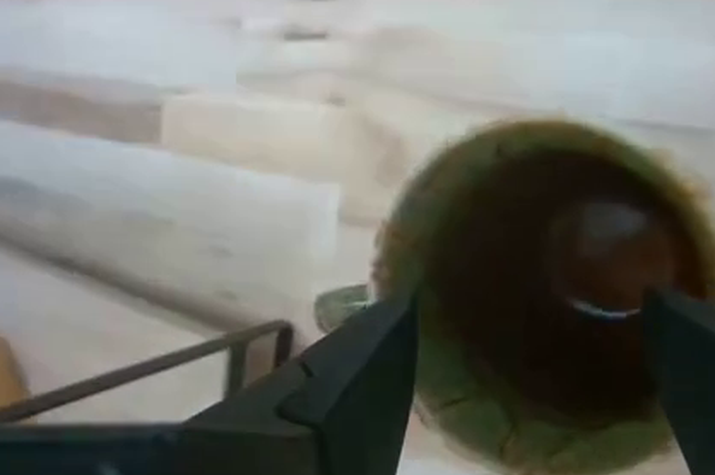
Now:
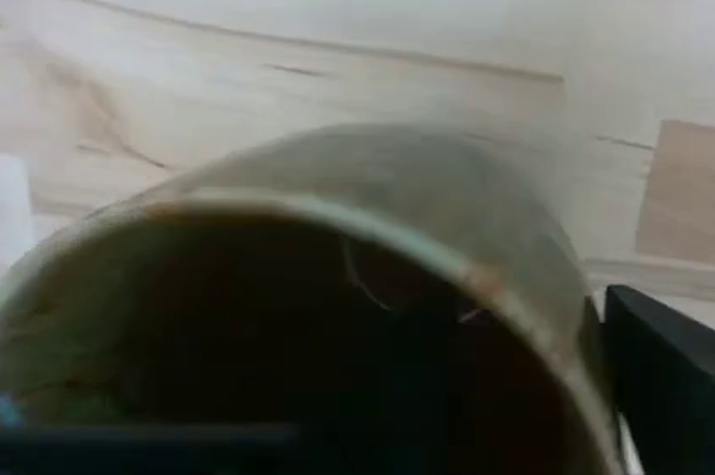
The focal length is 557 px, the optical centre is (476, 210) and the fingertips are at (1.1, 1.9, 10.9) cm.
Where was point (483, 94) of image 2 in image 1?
[655, 143]
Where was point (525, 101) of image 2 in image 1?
[687, 148]
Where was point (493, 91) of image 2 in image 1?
[663, 140]
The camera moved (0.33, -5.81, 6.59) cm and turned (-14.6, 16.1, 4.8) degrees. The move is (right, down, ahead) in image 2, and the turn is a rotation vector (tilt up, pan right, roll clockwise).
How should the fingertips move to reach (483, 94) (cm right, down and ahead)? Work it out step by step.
In image 1: (655, 143)
Lens distortion: small
Without the rotation = (655, 143) rotated by (14.6, -16.1, -4.8) degrees = (486, -11)
Disparity in y = -11 - 94 = -105 px
Pixels from centre = -11 - 210 = -221 px
Depth = (focal length * move down - pixels from centre * move ahead) / disparity = (557 * (-5.81) - (-221) * 6.59) / (-105) = (-3236.17 - (-1456.39)) / (-105) = -1779.78 / (-105) = 17.0 cm
Right of the camera = (x - centre x) * depth / focal length = (483 - 476) * 17.0 / 557 = 0.2 cm
Down from the camera = (y - centre y) * depth / focal length = (94 - 210) * 17.0 / 557 = -3.5 cm
From the fingertips = (right, down, depth) - fingertips = (0.2, -3.5, 17.0) - (1.1, 1.9, 10.9) = (-0.9, -5.4, 6.1) cm
Between the fingers? no
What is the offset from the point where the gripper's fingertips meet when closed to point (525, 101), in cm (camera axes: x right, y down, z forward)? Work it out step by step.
In image 1: (687, 148)
Lens distortion: small
Without the rotation = (687, 148) rotated by (14.6, -16.1, -4.8) degrees = (517, -6)
Disparity in y = -6 - 101 = -107 px
Pixels from centre = -6 - 210 = -216 px
Depth = (focal length * move down - pixels from centre * move ahead) / disparity = (557 * (-5.81) - (-216) * 6.59) / (-107) = (-3236.17 - (-1423.44)) / (-107) = -1812.73 / (-107) = 16.9 cm
Right of the camera = (x - centre x) * depth / focal length = (525 - 476) * 16.9 / 557 = 1.5 cm
Down from the camera = (y - centre y) * depth / focal length = (101 - 210) * 16.9 / 557 = -3.3 cm
From the fingertips = (right, down, depth) - fingertips = (1.5, -3.3, 16.9) - (1.1, 1.9, 10.9) = (0.4, -5.2, 6.0) cm
Between the fingers? no
